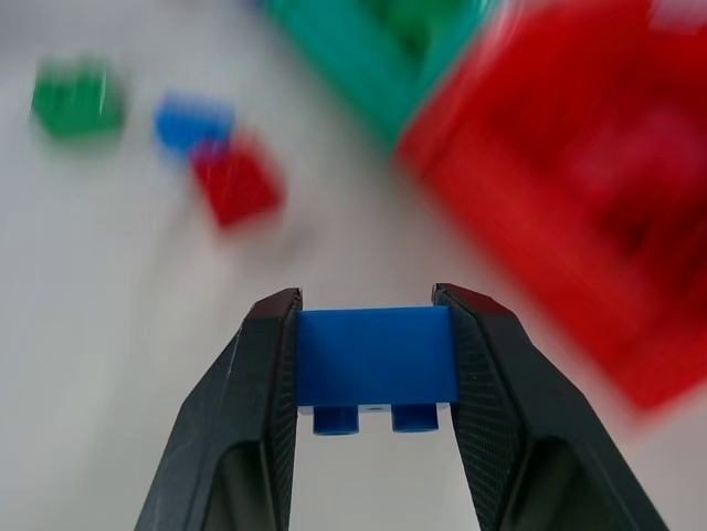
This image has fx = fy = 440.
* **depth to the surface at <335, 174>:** 20.5 cm.
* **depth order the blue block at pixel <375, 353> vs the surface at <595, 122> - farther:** The surface at <595, 122>.
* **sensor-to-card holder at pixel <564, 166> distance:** Not visible.
